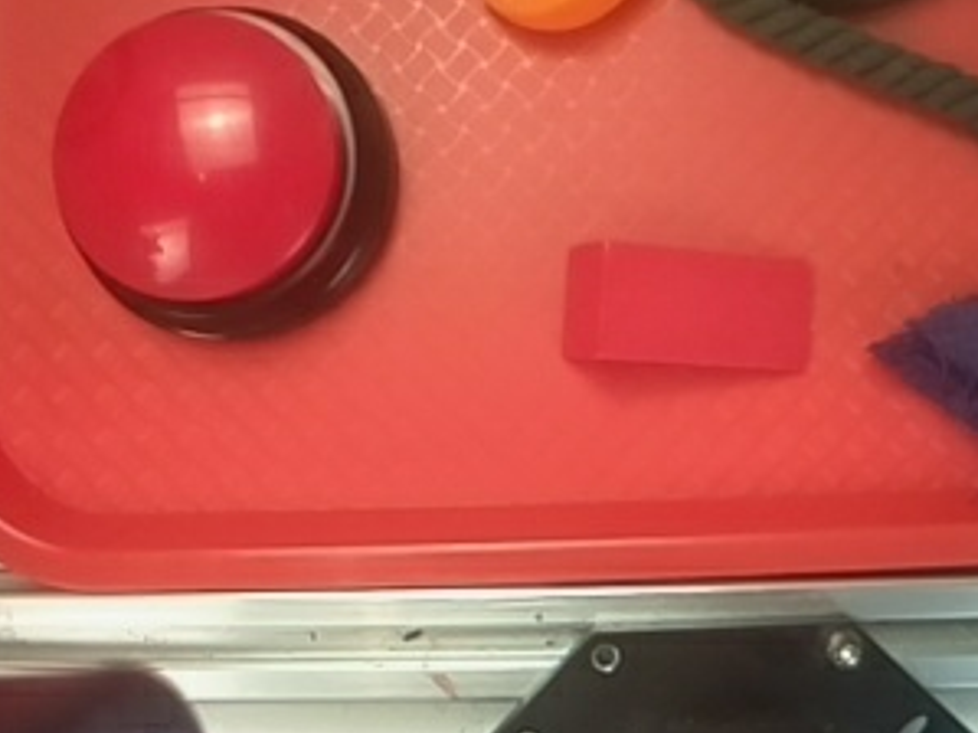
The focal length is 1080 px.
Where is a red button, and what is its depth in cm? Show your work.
Pixel: (204, 158)
Edges: (53, 158), (354, 158)
Apparent span = 354 - 53 = 301 px
Physical span ~ 7.3 cm
Depth = focal length * physical span / apparent span = 1080 * 7.3 / 301 = 26.2 cm
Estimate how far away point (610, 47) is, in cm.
29.0
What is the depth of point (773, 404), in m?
0.29
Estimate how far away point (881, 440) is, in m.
0.29
